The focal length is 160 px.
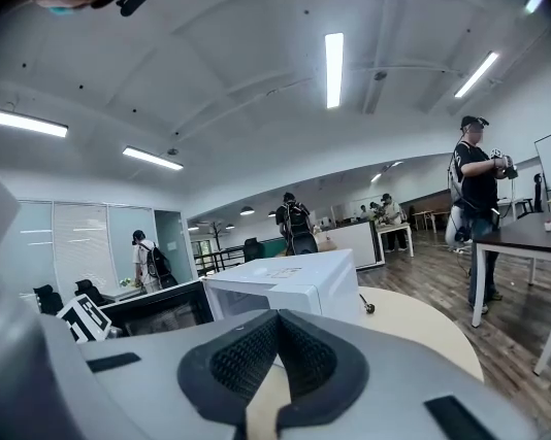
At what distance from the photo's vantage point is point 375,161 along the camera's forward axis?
292.8 centimetres

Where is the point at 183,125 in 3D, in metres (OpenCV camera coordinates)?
(-1.966, -2.065, 2.825)

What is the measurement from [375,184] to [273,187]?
3582 mm

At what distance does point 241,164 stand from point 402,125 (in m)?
3.987

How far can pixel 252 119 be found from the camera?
3.217 m

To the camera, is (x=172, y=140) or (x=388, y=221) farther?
(x=388, y=221)

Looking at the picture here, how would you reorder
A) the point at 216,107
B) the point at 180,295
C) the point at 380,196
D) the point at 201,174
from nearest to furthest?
the point at 180,295
the point at 216,107
the point at 201,174
the point at 380,196

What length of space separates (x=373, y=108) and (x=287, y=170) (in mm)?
2444

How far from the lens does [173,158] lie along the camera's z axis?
140.89 inches

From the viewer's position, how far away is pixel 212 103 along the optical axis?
2.561m

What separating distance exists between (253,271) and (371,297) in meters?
0.534

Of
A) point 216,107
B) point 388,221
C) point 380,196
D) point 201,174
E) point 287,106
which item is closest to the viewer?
point 216,107

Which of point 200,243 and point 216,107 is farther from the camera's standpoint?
point 200,243

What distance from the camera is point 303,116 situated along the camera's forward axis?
3.364 meters

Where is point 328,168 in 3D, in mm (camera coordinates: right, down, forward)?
(1135, -1122, 3202)

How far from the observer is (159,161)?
8.107 ft

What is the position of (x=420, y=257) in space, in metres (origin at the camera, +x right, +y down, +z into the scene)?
(3.234, 0.768, 2.655)

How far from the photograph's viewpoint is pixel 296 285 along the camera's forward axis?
24.9 cm

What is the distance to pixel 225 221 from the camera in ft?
17.409

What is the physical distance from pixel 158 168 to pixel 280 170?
3266 millimetres

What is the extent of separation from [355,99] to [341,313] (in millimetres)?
4098

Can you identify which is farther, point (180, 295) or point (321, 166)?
point (321, 166)

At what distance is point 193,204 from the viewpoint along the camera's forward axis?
419.4 centimetres
